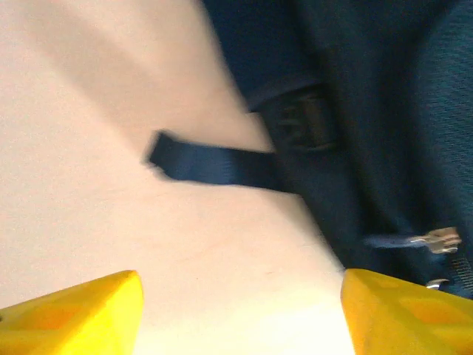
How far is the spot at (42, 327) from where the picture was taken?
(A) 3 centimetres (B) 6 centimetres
(B)
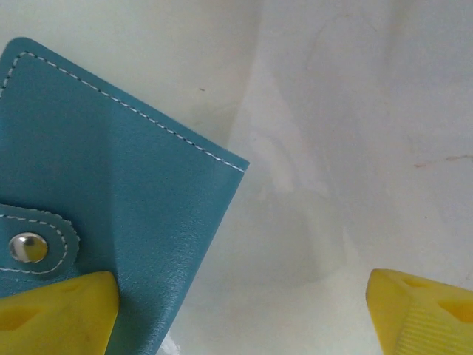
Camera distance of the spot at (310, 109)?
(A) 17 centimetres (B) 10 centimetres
(B)
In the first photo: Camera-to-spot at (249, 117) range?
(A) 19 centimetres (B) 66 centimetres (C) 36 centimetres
(A)
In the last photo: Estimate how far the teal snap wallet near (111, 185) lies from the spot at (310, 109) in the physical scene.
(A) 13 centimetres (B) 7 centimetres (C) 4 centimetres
(B)
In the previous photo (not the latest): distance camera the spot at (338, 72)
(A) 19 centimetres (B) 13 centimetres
(B)
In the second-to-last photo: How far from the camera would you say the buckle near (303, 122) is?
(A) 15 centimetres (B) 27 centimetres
(A)
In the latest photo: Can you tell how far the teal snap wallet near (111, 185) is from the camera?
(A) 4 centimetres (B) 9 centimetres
(B)
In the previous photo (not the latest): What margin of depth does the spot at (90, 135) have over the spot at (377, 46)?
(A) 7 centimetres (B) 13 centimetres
(A)
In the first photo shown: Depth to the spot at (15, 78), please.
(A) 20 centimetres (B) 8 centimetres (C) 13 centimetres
(A)
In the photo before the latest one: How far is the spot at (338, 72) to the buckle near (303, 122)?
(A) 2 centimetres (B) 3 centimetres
(B)
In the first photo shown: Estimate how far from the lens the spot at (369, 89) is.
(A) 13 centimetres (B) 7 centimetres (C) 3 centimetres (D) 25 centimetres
(A)
